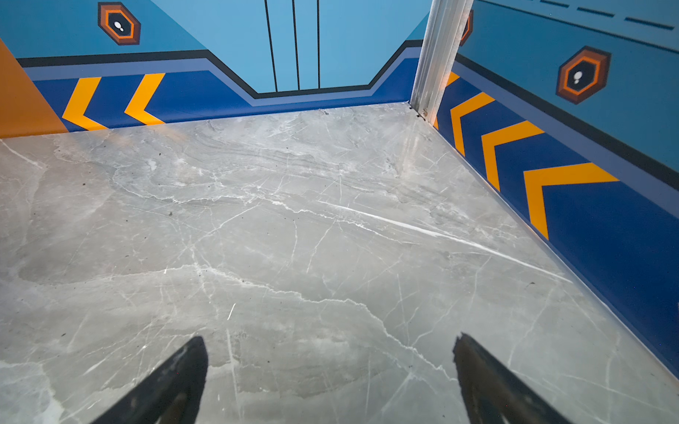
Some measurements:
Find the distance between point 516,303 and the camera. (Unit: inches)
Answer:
7.8 inches
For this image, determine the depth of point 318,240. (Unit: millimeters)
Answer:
229 millimeters
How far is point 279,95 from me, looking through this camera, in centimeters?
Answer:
41.1 centimeters
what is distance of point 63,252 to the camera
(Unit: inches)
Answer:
8.2 inches
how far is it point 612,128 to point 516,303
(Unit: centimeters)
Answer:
17.7 centimeters
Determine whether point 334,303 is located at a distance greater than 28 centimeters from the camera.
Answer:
no
